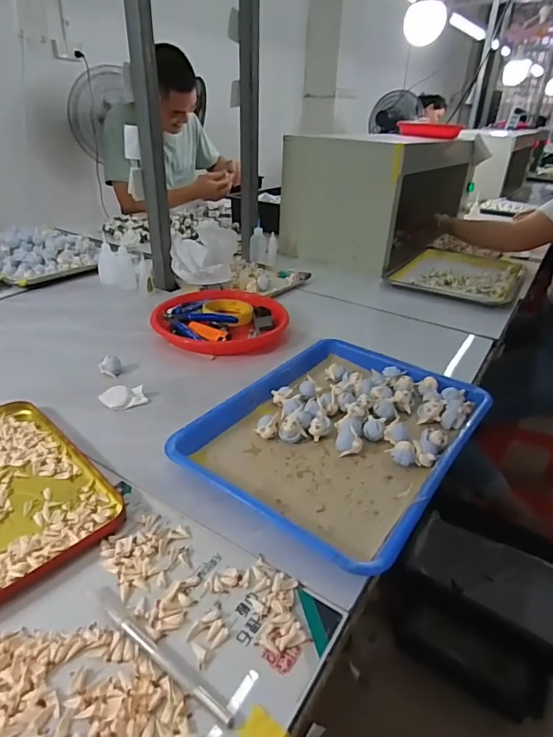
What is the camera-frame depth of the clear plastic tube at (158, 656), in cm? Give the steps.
Edges: (98, 592), (233, 722)
Physical size across the view ≈ 13.1 cm
Size in the image = sqrt((233 - 98)^2 + (722 - 592)^2) = 187 px
Focal length ≈ 450 px
Depth = focal length * physical size / size in the image = 450 * 13.1 / 187 = 31.5 cm
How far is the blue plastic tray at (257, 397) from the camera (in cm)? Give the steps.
Edges: (179, 429), (393, 563)
Physical size across the view ≈ 28.9 cm
Size in the image = sqrt((393 - 179)^2 + (563 - 429)^2) = 252 px
Depth = focal length * physical size / size in the image = 450 * 28.9 / 252 = 51.6 cm
